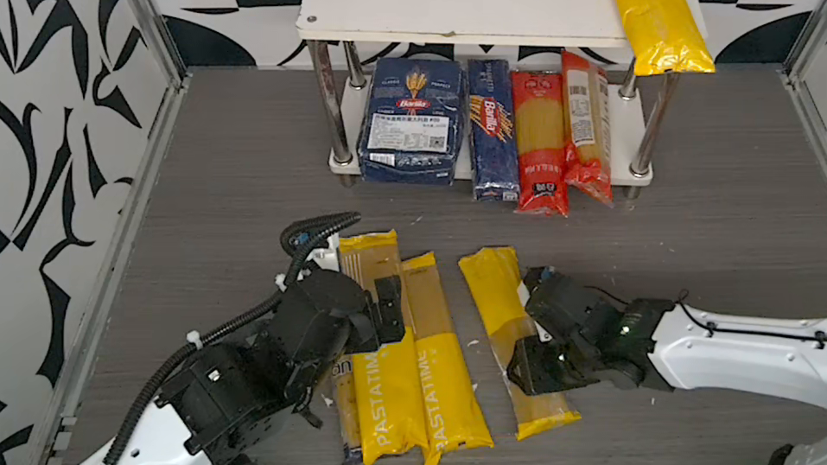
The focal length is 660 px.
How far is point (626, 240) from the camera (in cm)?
100.8
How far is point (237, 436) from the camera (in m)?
0.510
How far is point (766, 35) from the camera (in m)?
1.210
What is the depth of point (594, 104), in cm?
104.6
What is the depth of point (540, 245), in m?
0.971
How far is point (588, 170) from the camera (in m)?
0.949
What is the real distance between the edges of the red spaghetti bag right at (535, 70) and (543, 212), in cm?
26.5
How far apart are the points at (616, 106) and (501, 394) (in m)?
0.506
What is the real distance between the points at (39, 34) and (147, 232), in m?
0.334
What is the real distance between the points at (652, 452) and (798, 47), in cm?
80.0
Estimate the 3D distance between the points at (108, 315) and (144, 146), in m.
0.339
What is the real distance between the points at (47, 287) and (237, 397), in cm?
55.2
